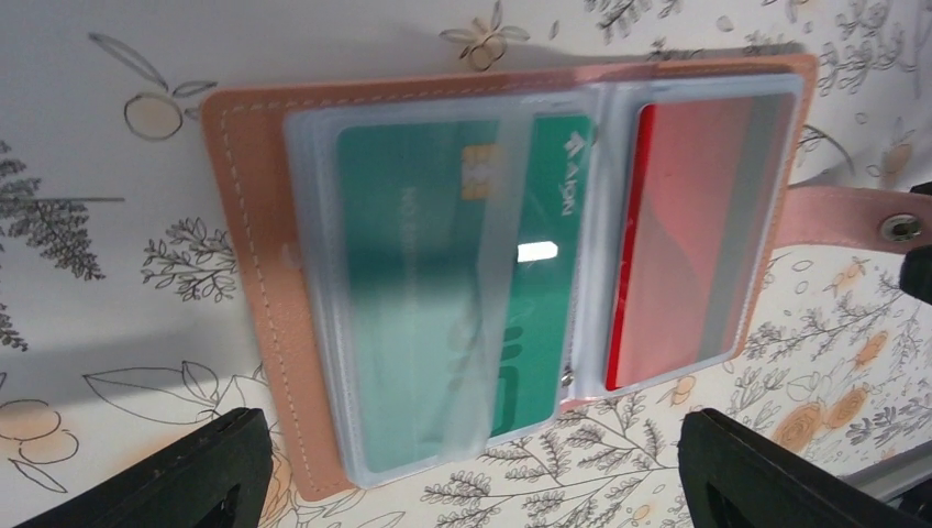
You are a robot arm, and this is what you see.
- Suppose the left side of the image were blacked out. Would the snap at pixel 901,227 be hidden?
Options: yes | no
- no
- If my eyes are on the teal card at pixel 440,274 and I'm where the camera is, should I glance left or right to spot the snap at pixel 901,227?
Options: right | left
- right
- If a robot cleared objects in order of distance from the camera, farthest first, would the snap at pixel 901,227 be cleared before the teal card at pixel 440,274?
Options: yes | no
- yes
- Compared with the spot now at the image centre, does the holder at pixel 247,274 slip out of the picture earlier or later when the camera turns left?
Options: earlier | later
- later
